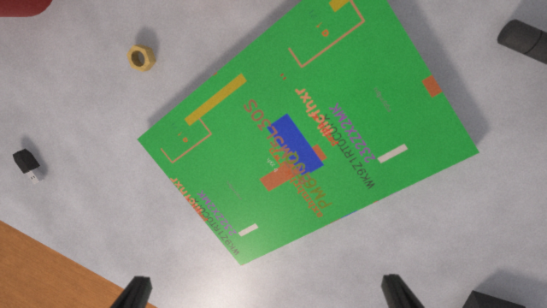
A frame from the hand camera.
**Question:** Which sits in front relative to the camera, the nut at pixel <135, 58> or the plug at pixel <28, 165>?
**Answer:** The nut sits closer.

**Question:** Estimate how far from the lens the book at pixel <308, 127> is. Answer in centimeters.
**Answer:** About 21.7 cm.

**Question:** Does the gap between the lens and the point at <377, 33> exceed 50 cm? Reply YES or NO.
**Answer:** NO.

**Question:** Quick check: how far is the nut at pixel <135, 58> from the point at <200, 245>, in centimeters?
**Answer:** Around 16.2 cm, point to point.

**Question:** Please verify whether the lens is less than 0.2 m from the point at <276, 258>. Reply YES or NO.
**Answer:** NO.

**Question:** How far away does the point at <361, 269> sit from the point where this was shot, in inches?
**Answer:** The camera is 10.2 in from the point at <361, 269>.

